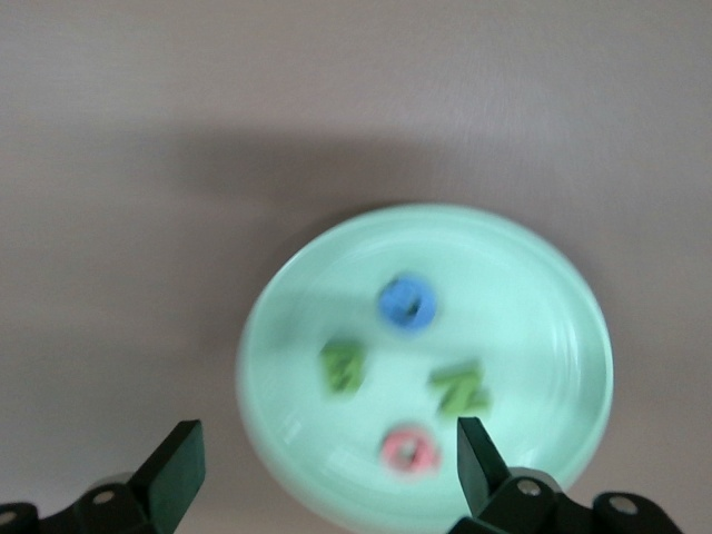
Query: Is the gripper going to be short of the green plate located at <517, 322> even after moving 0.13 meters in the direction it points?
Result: No
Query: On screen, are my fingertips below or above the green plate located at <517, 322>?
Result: The fingertips appear below the green plate located at <517, 322> in the picture.
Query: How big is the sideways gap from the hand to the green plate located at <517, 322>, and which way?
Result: Roughly 4.0 inches right for the green plate located at <517, 322>.
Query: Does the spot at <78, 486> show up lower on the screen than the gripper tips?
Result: Yes.
